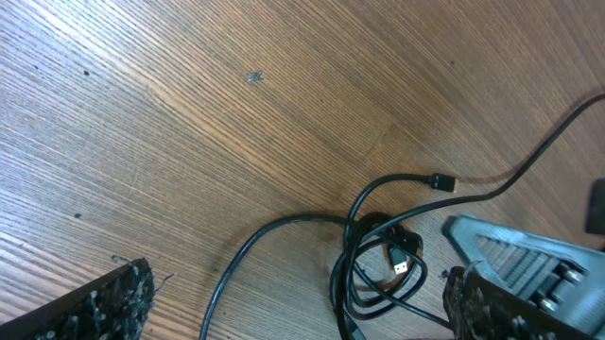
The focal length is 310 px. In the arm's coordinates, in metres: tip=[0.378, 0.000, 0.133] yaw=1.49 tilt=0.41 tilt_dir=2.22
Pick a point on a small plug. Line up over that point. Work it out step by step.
Small plug: pixel (441, 182)
Where the gripper would land: (242, 179)
Error right in the image ≈ 0.183 m
Error up in the image ≈ -0.011 m
Image right, in the arm's axes = (cos(yaw), sin(yaw)) = (cos(1.49), sin(1.49)) = (0.081, 0.997)
Image up, in the arm's axes = (-sin(yaw), cos(yaw)) = (-0.997, 0.081)
Move = error right · image right + error up · image up = 0.183 · (0.081, 0.997) + (-0.011) · (-0.997, 0.081) = (0.026, 0.182) m
Goal = tip + move = (0.378, 0.000) + (0.026, 0.182) = (0.404, 0.182) m
Distance to move = √(0.026² + 0.182²) = 0.184 m
Lined up before moving (within 0.02 m)? 0.184 ≥ 0.02, so no
